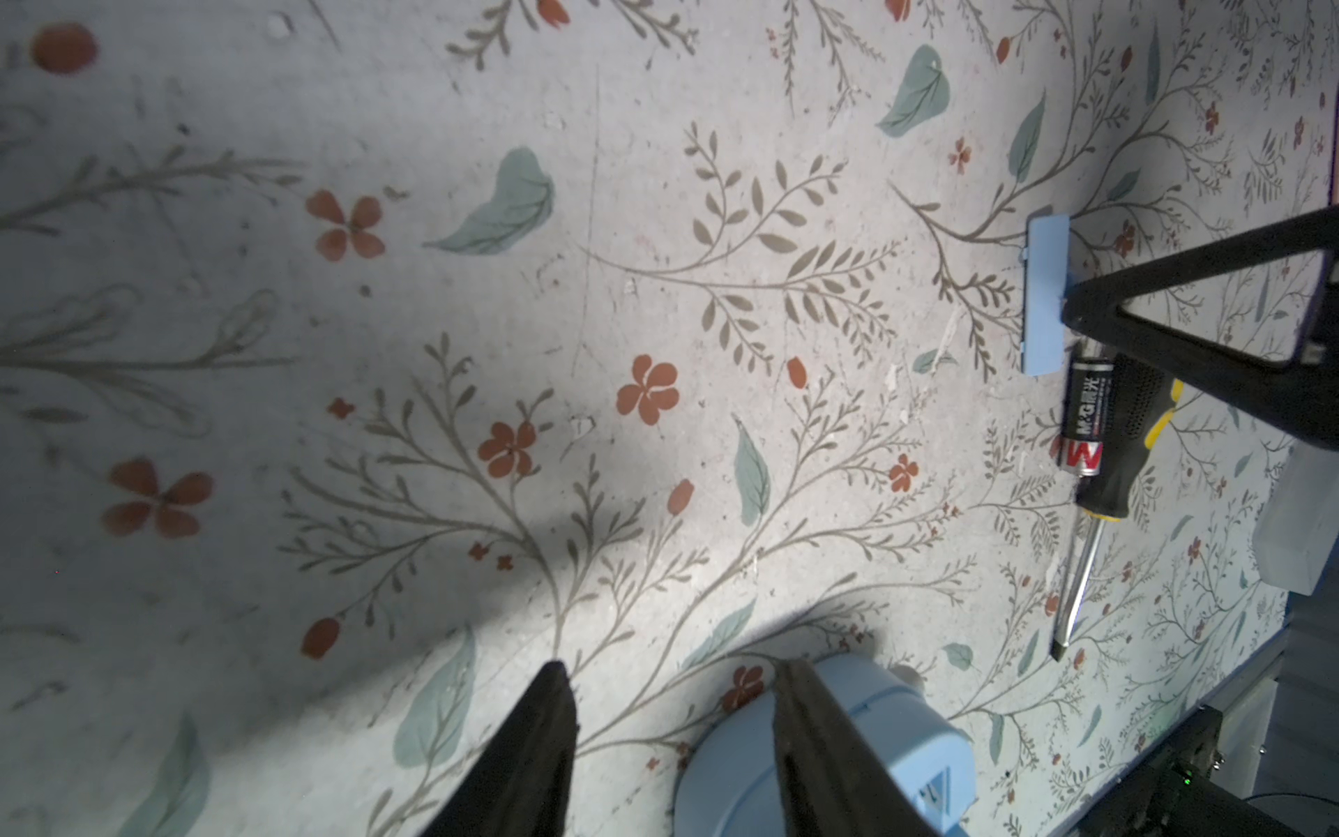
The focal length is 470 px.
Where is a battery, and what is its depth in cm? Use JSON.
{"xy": [1090, 370], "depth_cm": 19.5}
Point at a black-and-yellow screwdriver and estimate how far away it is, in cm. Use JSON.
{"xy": [1146, 390], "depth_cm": 19.8}
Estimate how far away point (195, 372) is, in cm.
7.8
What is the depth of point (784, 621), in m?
0.148
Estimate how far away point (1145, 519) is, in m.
0.264
